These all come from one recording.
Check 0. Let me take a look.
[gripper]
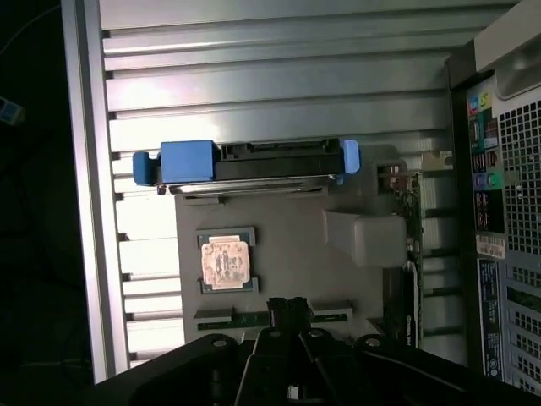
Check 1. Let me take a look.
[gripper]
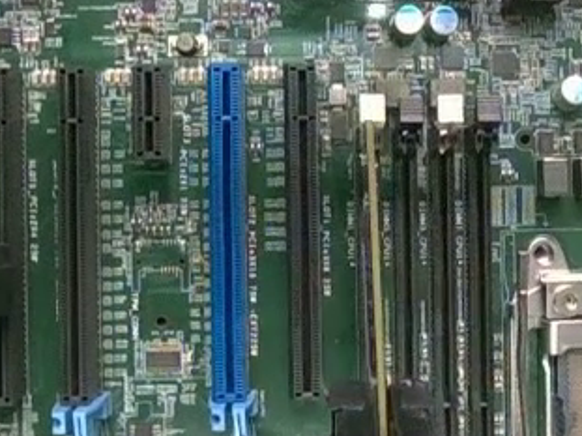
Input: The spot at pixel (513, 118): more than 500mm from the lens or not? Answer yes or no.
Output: no
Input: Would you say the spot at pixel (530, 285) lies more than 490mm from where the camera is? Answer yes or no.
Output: no
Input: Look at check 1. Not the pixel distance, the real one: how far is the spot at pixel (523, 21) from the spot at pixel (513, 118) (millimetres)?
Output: 28mm
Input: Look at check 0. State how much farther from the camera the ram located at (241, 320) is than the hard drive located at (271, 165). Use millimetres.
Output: 137mm
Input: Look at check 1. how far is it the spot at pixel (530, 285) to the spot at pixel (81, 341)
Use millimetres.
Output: 124mm
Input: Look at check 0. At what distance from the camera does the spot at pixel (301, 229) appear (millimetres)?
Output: 318mm
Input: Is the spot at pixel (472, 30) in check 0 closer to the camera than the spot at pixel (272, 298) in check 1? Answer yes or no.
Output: no
